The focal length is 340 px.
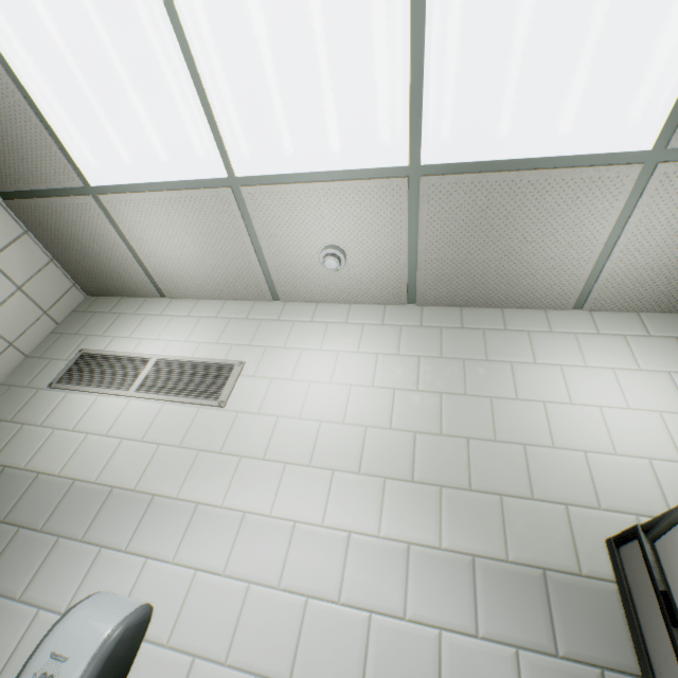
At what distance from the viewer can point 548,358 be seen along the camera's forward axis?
190 centimetres

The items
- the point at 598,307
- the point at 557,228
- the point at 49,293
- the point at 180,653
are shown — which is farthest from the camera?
the point at 49,293

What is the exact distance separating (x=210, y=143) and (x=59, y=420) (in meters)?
1.88

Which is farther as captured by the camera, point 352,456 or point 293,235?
point 293,235

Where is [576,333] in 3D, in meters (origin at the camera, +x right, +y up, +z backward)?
(1.40, 0.03, -1.99)

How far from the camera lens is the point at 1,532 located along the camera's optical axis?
5.49ft

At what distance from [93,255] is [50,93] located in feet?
3.68

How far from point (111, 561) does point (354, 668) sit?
113 cm

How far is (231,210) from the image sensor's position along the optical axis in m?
2.05

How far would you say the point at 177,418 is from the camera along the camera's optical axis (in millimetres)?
1980

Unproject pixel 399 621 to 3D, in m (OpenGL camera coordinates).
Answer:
(0.22, -1.03, -1.24)

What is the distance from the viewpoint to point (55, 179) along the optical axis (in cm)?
214

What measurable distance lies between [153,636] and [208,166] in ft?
7.14

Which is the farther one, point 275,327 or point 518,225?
point 275,327

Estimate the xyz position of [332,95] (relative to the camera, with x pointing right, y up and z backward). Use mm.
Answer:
(-31, 1083, -1511)

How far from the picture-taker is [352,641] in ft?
4.01

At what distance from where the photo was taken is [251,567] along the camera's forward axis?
1.42m

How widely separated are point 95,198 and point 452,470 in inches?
105

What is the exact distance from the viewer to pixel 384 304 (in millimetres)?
2381

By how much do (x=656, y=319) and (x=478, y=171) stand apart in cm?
141

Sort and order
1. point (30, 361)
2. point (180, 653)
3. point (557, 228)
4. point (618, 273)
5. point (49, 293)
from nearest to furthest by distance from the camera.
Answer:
point (180, 653) < point (557, 228) < point (618, 273) < point (30, 361) < point (49, 293)

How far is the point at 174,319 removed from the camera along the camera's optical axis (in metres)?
2.60

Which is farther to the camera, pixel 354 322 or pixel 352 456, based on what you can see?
pixel 354 322
